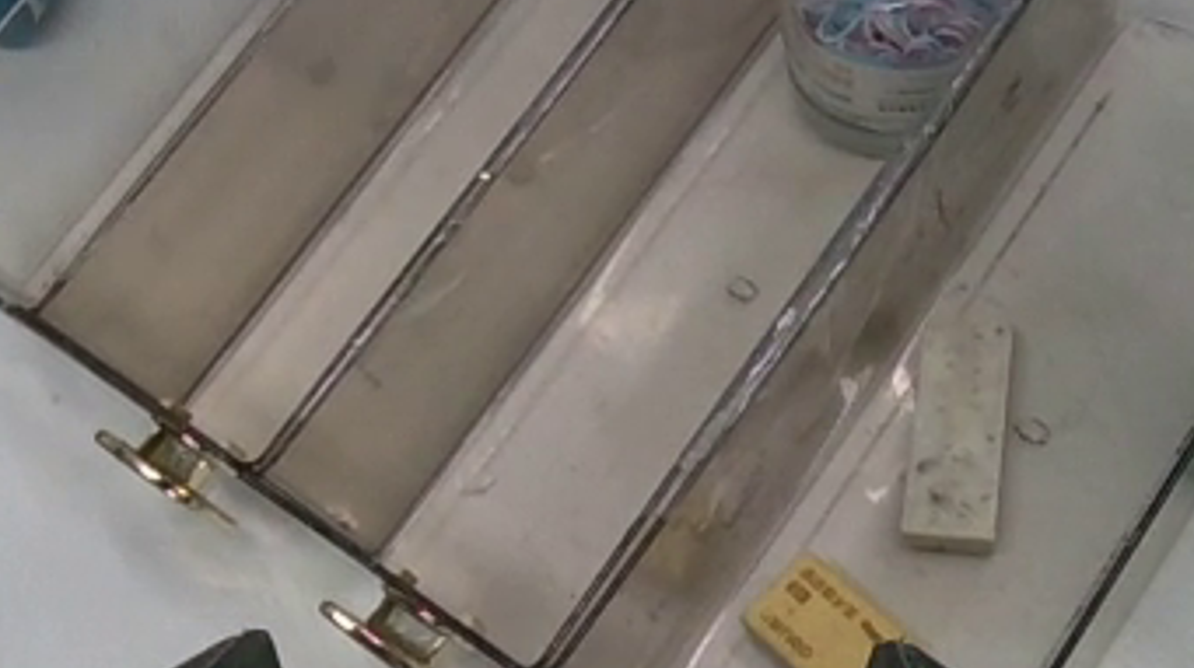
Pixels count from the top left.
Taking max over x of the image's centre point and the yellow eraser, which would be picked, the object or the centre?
the object
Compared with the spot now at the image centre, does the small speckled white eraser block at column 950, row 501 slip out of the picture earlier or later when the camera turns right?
later
